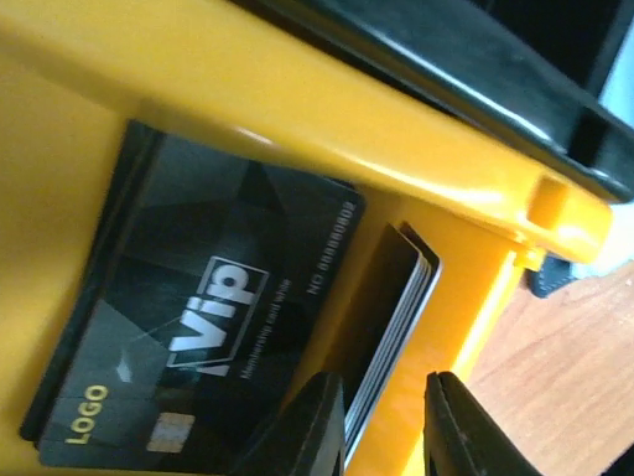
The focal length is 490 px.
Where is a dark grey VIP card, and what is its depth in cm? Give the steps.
Pixel: (222, 267)
Opposite edges: (101, 284), (295, 366)
Apparent span = sqrt((295 - 101)**2 + (366 - 284)**2) = 211 px
Real span ~ 5.5 cm
Depth = focal length * real span / apparent span = 490 * 5.5 / 211 = 12.8 cm
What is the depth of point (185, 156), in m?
0.108
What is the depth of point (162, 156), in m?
0.106
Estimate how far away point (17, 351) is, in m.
0.108
